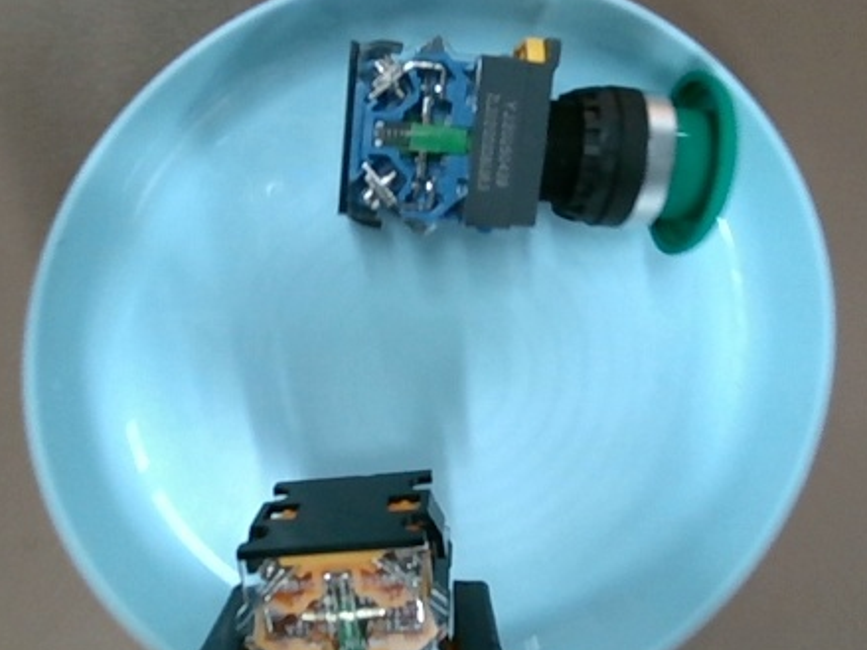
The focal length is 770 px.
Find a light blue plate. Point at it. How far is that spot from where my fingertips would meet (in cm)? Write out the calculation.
Where the fingertips would meet: at (361, 625), depth ~ 16.4 cm
Light blue plate: at (611, 402), depth ~ 19.8 cm
Ahead = object depth - fingertip depth = 19.8 - 16.4 = 3.4 cm
Right of the fingertips ~ 6.3 cm
Down from the fingertips ~ -4.5 cm
Total distance = sqrt(ahead**2 + right**2 + down**2) = sqrt(3.4**2 + 6.3**2 + (-4.5)**2) = 8.5 cm
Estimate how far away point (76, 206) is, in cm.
15.2
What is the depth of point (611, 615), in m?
0.211
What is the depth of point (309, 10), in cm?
15.2
